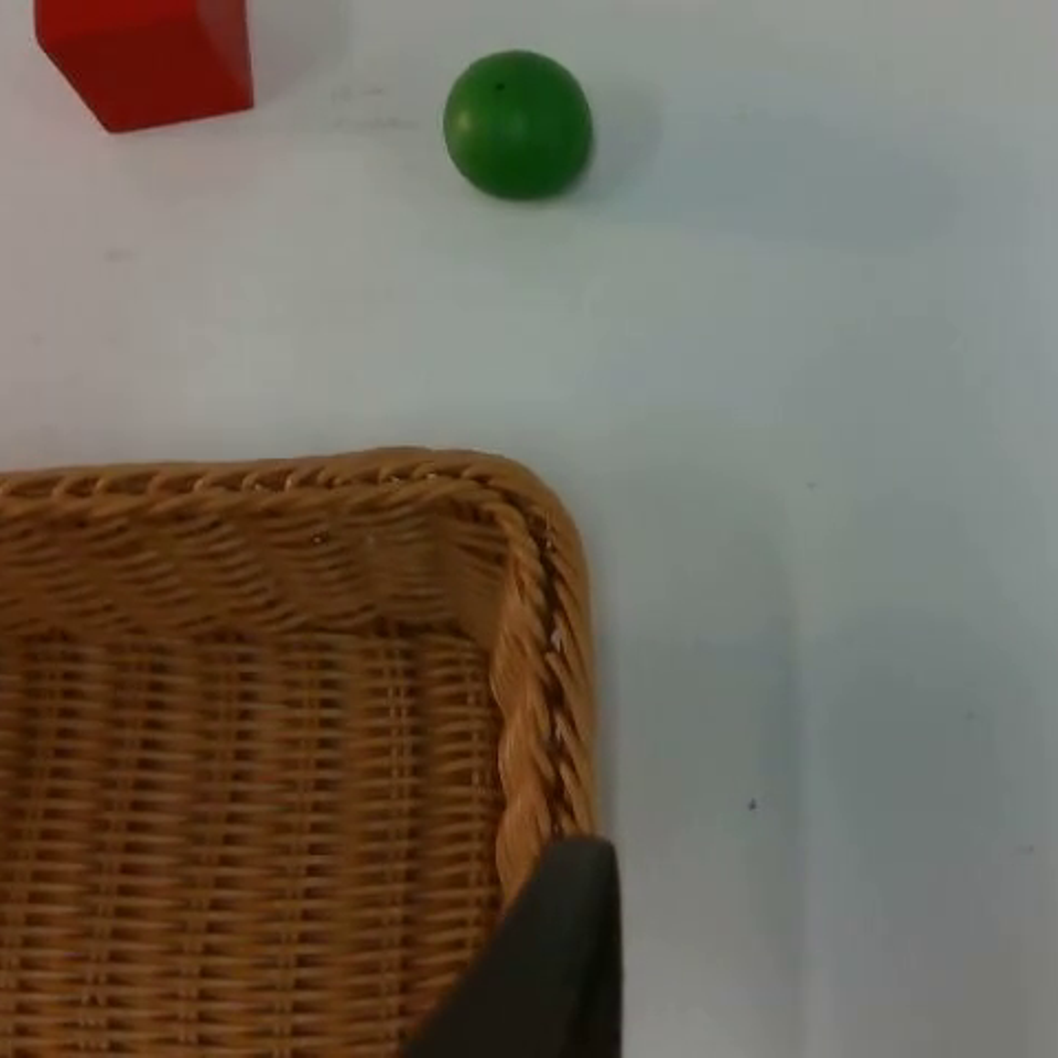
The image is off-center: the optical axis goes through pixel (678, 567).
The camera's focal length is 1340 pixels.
What are the coordinates, in inches, of the green ball in a camera-centered frame with axes x forward, y left, z up? (15.8, 1.9, 5.4)
